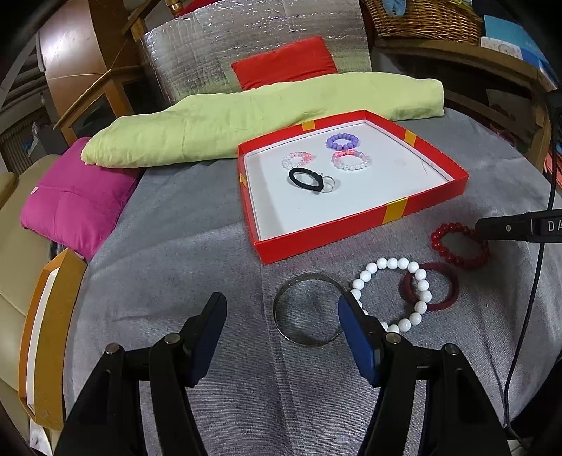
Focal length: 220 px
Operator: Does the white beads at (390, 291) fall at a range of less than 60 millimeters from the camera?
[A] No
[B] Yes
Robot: A
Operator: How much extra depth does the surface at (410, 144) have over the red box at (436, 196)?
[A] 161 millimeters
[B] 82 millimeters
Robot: B
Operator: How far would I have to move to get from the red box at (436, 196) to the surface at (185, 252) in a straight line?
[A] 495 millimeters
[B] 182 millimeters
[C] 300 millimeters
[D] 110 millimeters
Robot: C
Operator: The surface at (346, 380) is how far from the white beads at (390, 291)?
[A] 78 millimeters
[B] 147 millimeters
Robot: A
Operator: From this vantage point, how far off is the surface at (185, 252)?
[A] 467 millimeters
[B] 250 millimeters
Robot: B
